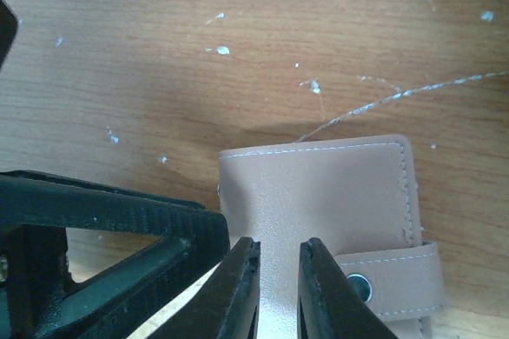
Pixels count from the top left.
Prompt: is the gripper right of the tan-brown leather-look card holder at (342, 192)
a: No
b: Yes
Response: a

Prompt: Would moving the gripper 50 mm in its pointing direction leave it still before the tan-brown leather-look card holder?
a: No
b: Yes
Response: a

